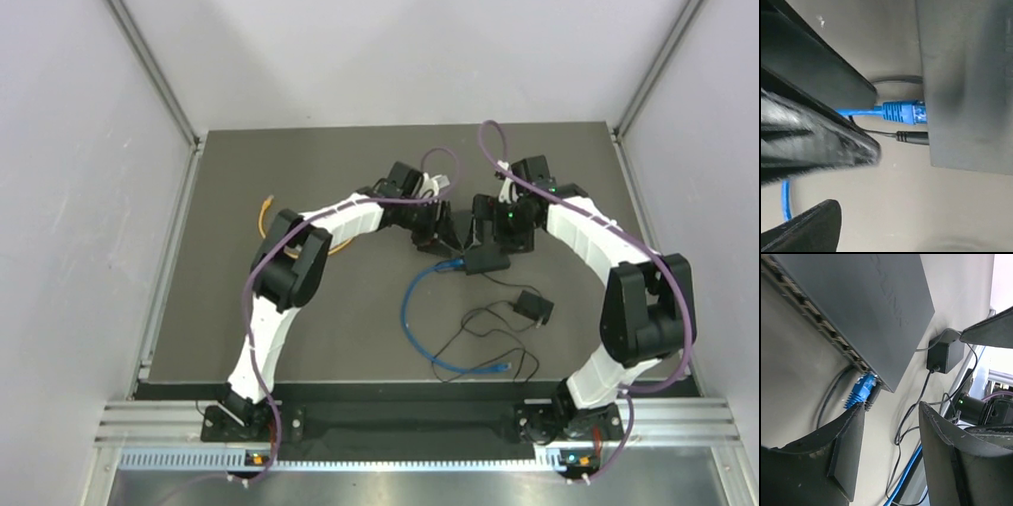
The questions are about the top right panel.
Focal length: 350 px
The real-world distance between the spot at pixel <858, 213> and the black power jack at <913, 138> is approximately 11.2 centimetres.
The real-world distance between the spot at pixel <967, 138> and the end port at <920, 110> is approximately 3.3 centimetres.
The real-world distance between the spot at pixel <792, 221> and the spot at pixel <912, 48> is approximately 13.2 centimetres.
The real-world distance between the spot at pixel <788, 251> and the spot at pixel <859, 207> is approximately 19.3 centimetres.
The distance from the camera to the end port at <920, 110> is 20.4 centimetres.
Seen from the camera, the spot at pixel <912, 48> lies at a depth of 21.6 centimetres.
